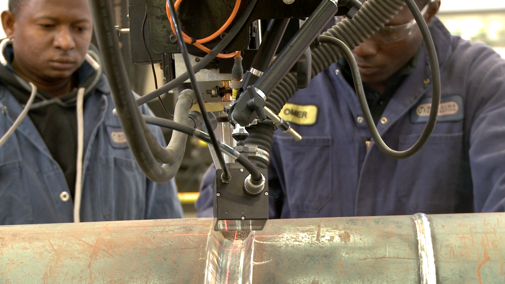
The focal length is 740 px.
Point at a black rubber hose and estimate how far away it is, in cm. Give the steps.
Location: (207, 140)
Opposite edges: (142, 115), (260, 173)
Size in the image = √((260 - 142)² + (173 - 115)²) = 131 px
Physical size ≈ 17.9 cm
Depth = focal length × physical size / size in the image = 740 × 17.9 / 131 = 101.1 cm
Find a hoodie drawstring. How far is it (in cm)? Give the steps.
Location: (80, 155)
Opposite edges: (76, 222), (82, 87)
Size in the image = √((82 - 76)² + (222 - 87)²) = 135 px
Physical size ≈ 30.5 cm
Depth = focal length × physical size / size in the image = 740 × 30.5 / 135 = 167.2 cm
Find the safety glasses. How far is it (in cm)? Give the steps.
Location: (397, 30)
Opposite edges: (375, 39), (427, 11)
Size in the image = √((427 - 375)² + (39 - 11)²) = 59 px
Physical size ≈ 11.9 cm
Depth = focal length × physical size / size in the image = 740 × 11.9 / 59 = 149.3 cm
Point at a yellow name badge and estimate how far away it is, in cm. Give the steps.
Location: (299, 113)
Opposite edges: (278, 112), (316, 116)
Size in the image = √((316 - 278)² + (116 - 112)²) = 38 px
Physical size ≈ 8.6 cm
Depth = focal length × physical size / size in the image = 740 × 8.6 / 38 = 167.5 cm
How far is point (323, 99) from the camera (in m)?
1.656
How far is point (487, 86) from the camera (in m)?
1.506
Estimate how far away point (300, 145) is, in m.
1.627
